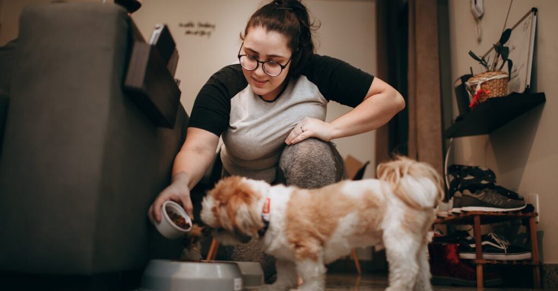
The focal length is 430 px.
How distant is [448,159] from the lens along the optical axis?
10.4ft

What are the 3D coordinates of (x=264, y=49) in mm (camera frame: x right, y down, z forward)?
(-50, -329, 1474)

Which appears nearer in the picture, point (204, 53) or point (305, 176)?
point (305, 176)

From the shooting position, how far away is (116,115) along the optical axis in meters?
1.06

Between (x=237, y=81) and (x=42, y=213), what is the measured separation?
0.94 metres

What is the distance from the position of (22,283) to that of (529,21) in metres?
2.39

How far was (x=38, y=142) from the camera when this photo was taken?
1.01 m

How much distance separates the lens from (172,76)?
1382 millimetres

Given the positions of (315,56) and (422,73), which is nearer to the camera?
(315,56)

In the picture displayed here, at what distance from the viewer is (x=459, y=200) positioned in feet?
7.34

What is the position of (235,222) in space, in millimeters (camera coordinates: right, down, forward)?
(-111, 196, 1088)

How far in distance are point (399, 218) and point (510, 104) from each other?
1.40 meters

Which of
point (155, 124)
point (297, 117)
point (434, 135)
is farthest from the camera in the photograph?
point (434, 135)

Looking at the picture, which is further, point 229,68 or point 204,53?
point 204,53

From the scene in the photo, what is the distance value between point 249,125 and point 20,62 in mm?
755

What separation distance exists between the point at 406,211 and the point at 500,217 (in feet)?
4.55

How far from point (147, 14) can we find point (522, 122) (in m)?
3.68

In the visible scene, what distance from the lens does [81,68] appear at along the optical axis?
41.2 inches

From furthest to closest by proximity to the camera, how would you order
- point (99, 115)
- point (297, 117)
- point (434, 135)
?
point (434, 135) > point (297, 117) > point (99, 115)

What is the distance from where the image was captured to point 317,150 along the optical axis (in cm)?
146

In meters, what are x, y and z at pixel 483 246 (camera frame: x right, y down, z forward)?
(1.00, 0.50, 2.10)

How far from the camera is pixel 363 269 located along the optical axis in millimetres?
3936

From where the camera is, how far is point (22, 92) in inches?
41.3
